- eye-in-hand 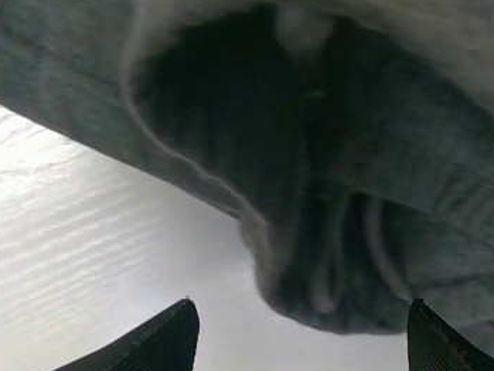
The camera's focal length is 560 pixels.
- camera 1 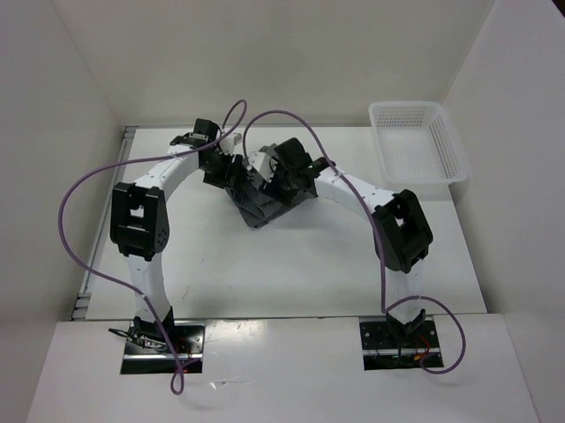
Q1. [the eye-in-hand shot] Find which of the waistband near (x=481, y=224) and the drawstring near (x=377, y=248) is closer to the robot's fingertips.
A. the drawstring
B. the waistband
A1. A.

